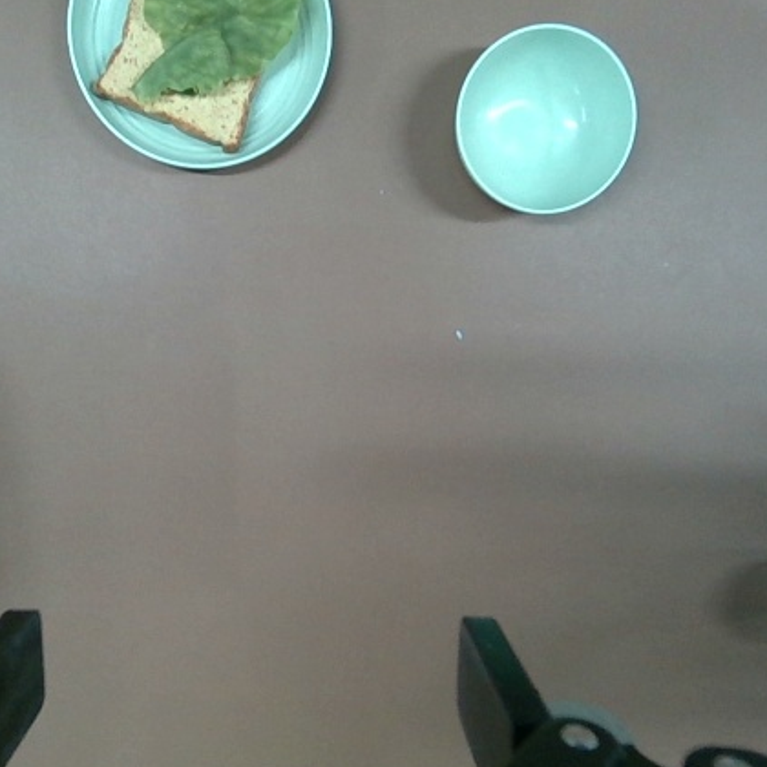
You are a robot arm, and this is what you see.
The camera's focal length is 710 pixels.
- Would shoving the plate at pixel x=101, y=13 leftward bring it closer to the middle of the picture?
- no
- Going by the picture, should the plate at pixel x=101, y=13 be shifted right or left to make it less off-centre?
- right
